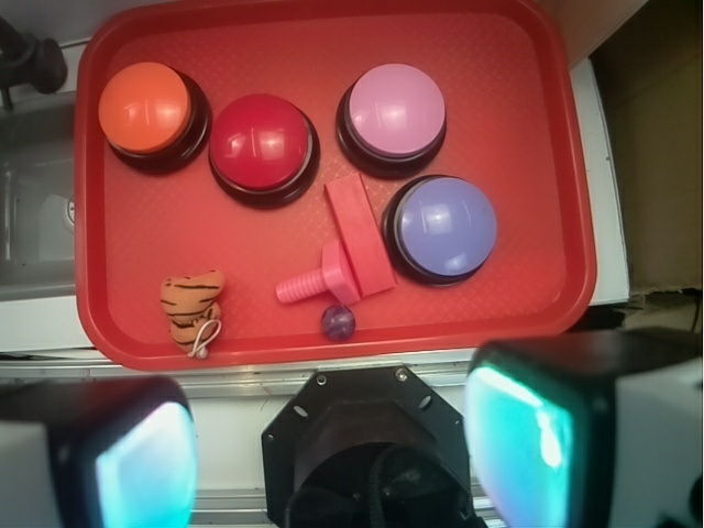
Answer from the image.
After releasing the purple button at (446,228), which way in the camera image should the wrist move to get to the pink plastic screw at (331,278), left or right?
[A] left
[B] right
A
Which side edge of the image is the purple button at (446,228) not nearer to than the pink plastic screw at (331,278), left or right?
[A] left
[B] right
A
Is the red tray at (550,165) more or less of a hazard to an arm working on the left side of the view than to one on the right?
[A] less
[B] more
A
